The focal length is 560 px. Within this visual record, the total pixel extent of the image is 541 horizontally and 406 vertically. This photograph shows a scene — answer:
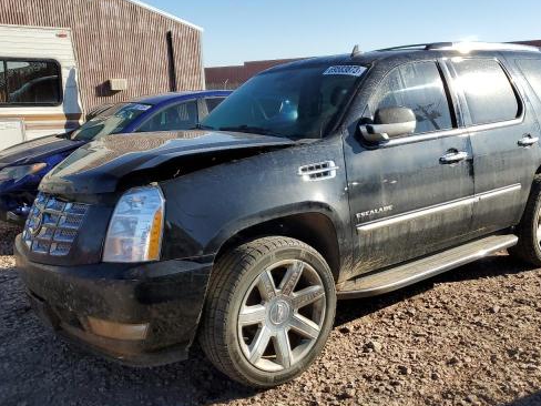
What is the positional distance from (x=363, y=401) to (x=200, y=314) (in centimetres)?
99

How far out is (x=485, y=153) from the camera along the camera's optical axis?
413 cm

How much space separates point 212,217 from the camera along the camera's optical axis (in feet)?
9.40

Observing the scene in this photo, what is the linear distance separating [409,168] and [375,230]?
19.6 inches

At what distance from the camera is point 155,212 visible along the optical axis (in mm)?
2782

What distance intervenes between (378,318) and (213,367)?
49.6 inches

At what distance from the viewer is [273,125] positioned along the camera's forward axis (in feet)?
12.7

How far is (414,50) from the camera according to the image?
4.15m

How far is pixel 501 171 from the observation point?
4.26 metres

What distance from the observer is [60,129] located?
31.9 ft

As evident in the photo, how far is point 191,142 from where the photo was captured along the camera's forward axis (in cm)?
337

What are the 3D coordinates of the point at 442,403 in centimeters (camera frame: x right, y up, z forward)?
(90, -105, 288)

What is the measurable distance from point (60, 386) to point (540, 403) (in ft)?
8.73

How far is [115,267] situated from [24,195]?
4.06 meters

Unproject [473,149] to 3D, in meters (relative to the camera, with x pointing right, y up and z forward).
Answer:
(1.49, 0.39, 4.06)

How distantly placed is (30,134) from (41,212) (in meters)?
6.70

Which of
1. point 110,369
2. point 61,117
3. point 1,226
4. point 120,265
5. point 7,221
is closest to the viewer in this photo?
point 120,265

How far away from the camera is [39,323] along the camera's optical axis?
4165 millimetres

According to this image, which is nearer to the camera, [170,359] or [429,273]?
[170,359]

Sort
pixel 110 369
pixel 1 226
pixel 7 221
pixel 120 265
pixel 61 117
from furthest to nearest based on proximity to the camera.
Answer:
pixel 61 117 → pixel 1 226 → pixel 7 221 → pixel 110 369 → pixel 120 265

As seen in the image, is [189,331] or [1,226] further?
[1,226]

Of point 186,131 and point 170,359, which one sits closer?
point 170,359

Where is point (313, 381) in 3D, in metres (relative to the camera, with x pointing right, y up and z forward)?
(0.25, -1.03, 3.22)
